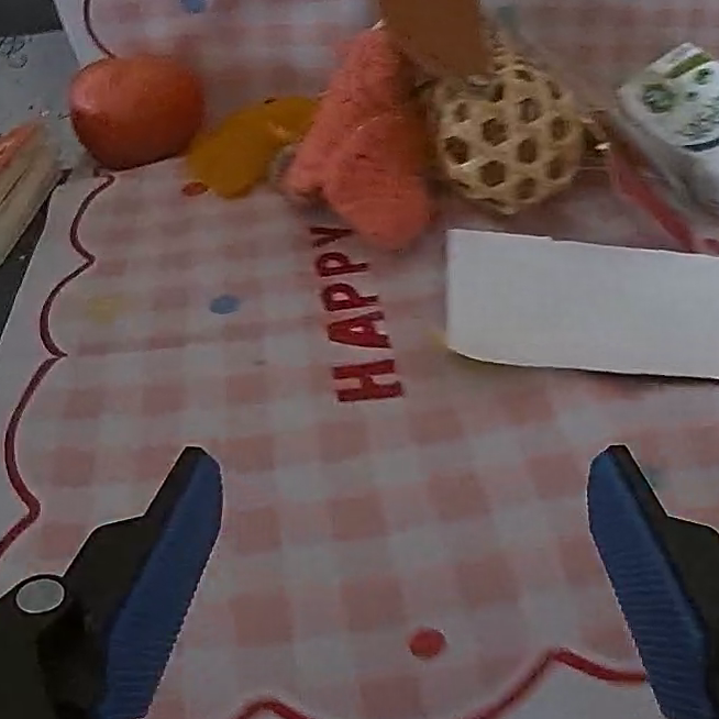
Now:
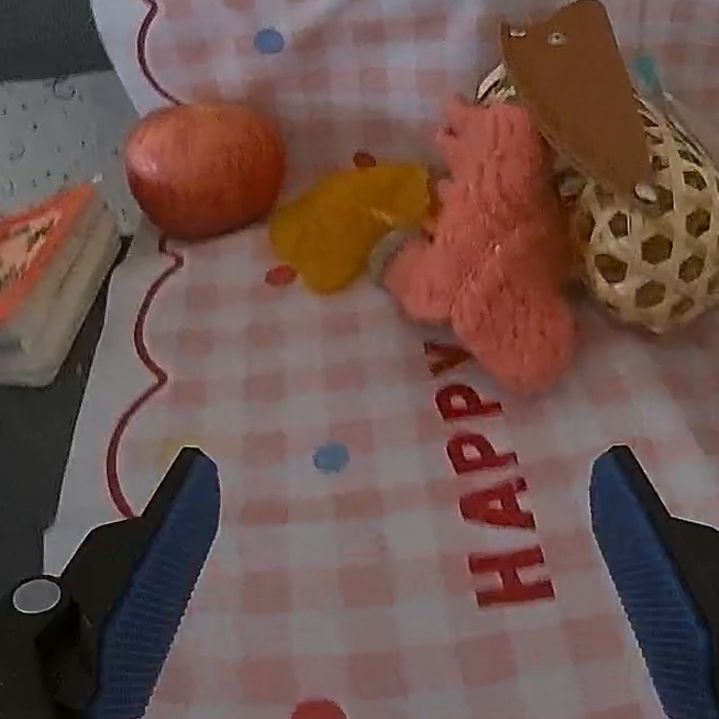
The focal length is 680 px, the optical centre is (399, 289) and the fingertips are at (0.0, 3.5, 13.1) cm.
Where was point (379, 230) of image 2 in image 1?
[277, 146]
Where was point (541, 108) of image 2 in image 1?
[400, 30]
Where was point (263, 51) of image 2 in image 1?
[188, 10]
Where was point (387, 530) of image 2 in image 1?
[266, 351]
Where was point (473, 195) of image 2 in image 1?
[341, 93]
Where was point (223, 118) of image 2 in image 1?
[153, 65]
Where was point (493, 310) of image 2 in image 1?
[354, 175]
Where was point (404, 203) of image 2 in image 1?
[297, 124]
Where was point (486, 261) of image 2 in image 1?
[348, 138]
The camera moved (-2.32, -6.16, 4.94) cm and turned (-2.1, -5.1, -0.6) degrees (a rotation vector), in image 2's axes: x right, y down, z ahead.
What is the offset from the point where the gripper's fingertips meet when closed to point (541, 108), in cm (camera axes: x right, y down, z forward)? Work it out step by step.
Match in image 1: (400, 30)
Lens distortion: too large to triangulate
Estimated depth ≈ 23.1 cm
Right of the camera ≈ 5.0 cm
Down from the camera ≈ -6.4 cm
Offset = (right, down, depth) − fingertips = (5.0, -6.4, 23.1) − (0.0, 3.5, 13.1) = (5.0, -9.9, 10.0) cm
Would the fingertips close on that exact spot? no
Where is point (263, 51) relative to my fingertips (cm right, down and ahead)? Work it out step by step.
Match in image 1: (188, 10)
Lens distortion: too large to triangulate
Estimated depth ≈ 32.2 cm
Right of the camera ≈ -6.9 cm
Down from the camera ≈ -12.0 cm
Offset = (right, down, depth) − fingertips = (-6.9, -12.0, 32.2) − (0.0, 3.5, 13.1) = (-6.9, -15.5, 19.1) cm
Would the fingertips close on that exact spot? no
